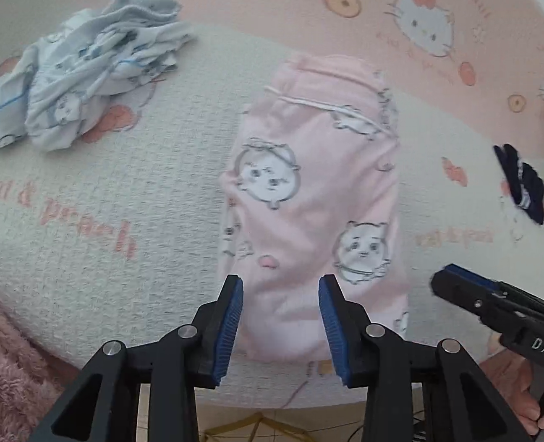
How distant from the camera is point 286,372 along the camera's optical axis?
0.147 m

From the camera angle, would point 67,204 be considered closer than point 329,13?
Yes

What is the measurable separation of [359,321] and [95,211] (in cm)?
16.4

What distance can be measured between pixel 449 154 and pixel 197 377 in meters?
0.349

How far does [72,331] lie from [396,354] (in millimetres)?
171

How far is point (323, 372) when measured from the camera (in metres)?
0.153

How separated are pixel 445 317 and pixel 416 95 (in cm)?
29.6

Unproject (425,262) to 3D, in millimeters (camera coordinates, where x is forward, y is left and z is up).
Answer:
(201, -136, -37)

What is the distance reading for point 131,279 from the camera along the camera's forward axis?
13.8 cm

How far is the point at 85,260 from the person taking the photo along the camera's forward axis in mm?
132

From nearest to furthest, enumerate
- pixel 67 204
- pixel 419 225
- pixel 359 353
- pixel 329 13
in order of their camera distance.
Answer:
pixel 359 353 < pixel 67 204 < pixel 419 225 < pixel 329 13

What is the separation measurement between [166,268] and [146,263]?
1.3 centimetres

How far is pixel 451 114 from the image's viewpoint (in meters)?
0.320

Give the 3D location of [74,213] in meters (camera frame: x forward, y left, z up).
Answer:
(0.138, 0.133, 0.005)

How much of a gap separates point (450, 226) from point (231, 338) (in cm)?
24.6

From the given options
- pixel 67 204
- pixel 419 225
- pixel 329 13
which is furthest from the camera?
pixel 329 13

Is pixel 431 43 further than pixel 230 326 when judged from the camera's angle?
Yes

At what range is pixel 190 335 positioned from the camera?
0.073 metres

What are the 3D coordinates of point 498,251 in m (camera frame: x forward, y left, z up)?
(0.243, -0.297, -0.041)

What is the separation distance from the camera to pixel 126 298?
0.134m

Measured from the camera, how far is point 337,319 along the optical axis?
0.083 metres

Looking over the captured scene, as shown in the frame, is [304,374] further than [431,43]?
No

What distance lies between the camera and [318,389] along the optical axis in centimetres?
14.7
